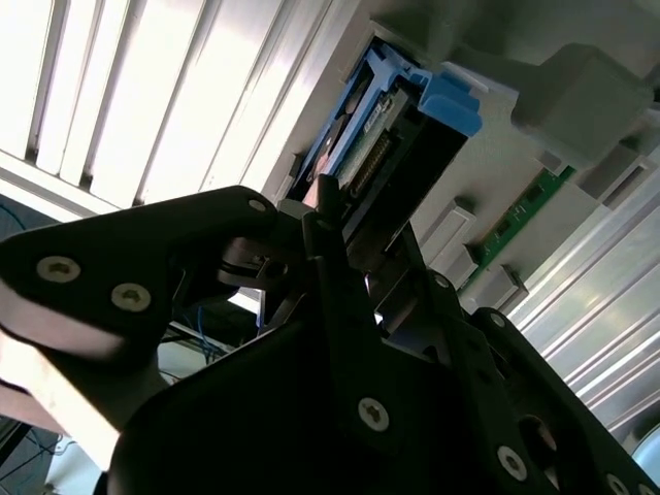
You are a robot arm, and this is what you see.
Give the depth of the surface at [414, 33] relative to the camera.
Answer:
About 0.234 m
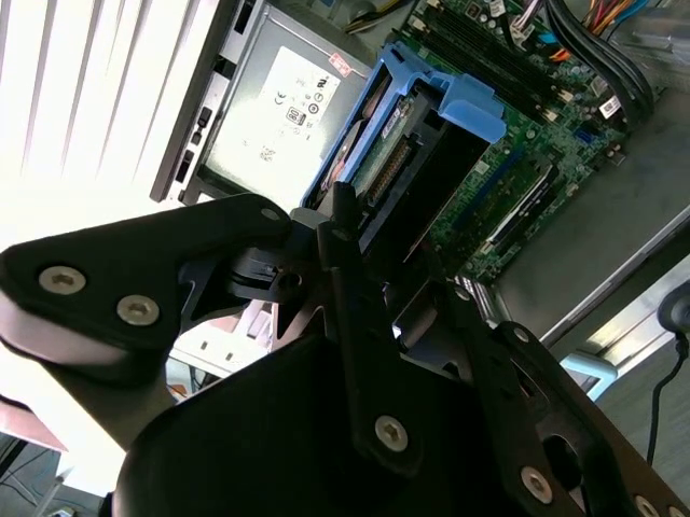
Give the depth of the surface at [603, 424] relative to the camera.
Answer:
About 0.096 m
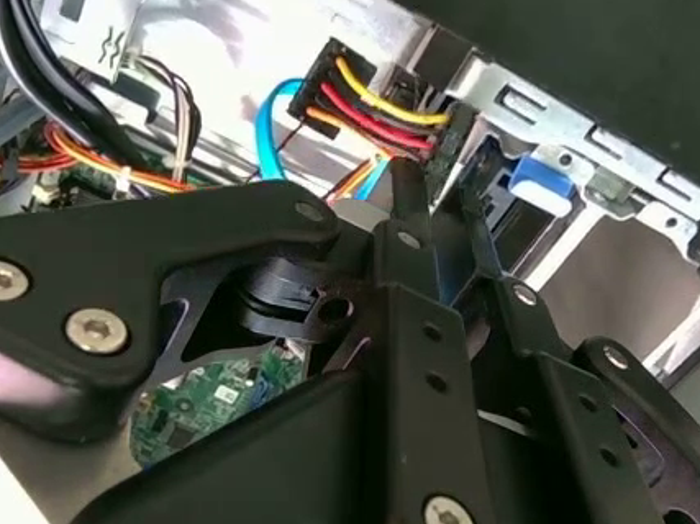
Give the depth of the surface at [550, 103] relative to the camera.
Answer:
About 0.146 m
